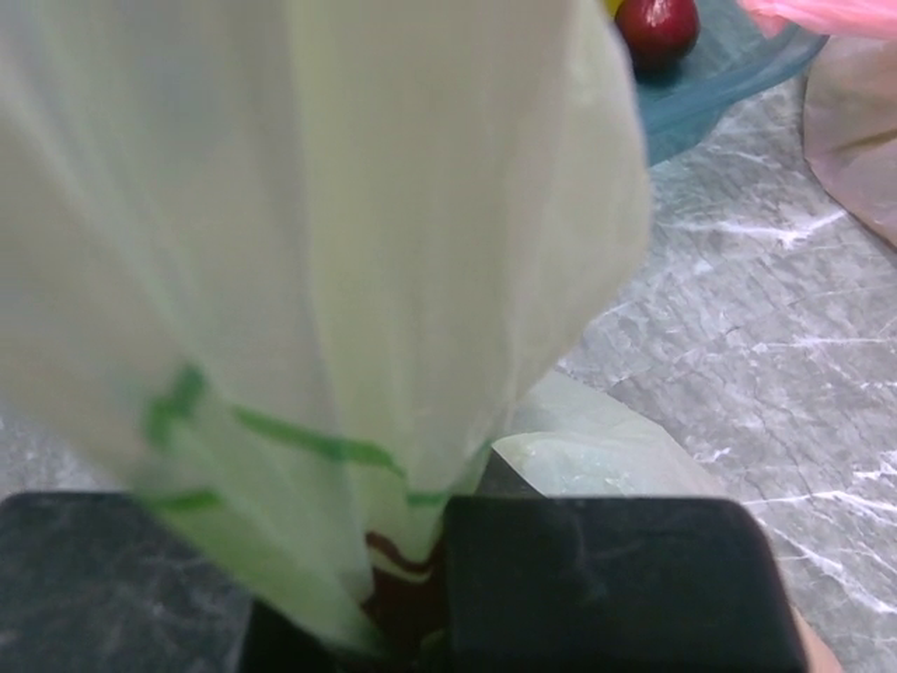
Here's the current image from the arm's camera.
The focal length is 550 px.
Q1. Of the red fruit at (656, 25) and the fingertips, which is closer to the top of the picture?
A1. the red fruit at (656, 25)

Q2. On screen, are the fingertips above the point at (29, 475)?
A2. yes

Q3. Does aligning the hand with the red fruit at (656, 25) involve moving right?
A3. yes

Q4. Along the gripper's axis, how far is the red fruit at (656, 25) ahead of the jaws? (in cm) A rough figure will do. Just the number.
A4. 28

